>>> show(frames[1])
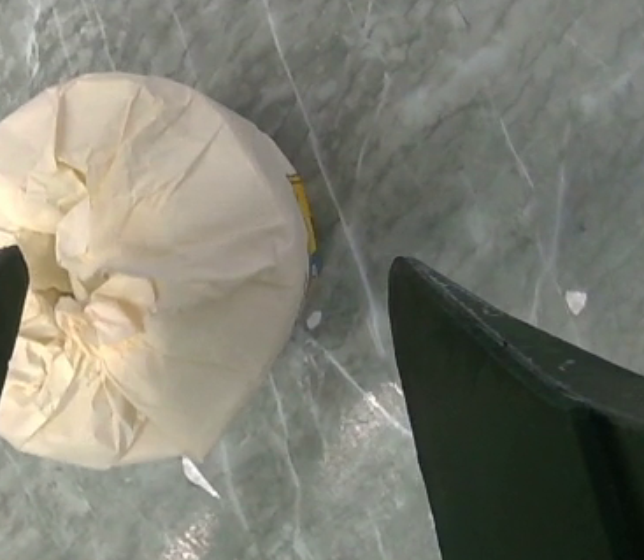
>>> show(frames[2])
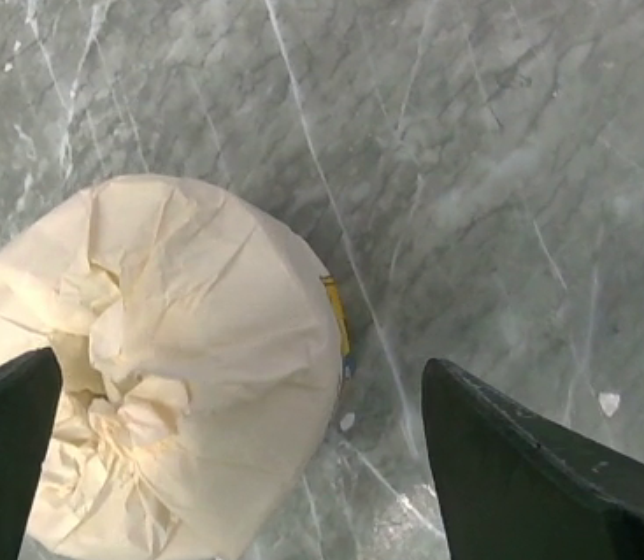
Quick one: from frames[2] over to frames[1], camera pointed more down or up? down
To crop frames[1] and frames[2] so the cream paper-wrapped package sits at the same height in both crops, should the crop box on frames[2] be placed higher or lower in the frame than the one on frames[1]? lower
